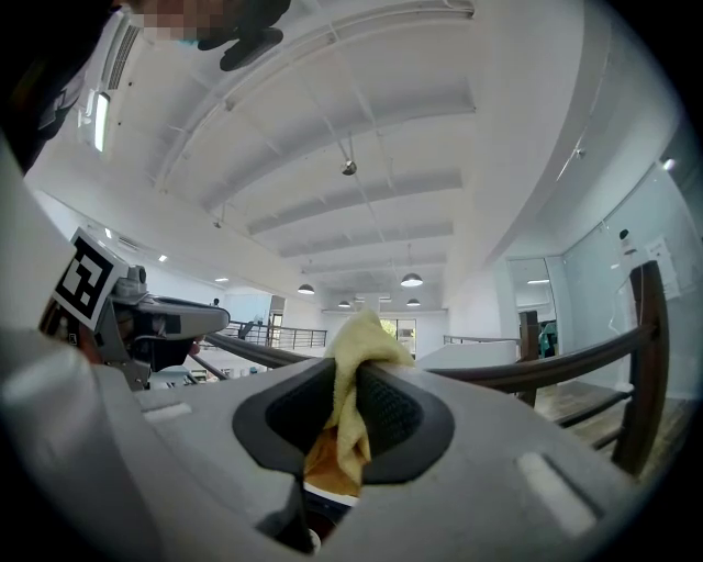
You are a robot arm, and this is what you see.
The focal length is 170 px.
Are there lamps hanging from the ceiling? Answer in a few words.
Yes, there are.
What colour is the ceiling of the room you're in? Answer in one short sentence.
The ceiling is white.
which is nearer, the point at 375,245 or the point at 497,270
point at 497,270
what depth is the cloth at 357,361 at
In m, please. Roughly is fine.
0.1
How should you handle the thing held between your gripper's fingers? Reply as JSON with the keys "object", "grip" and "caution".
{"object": "cloth", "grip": "keep the fingers closed firmly on the bunched fabric", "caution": "move smoothly so the loose ends don't snag on anything nearby"}
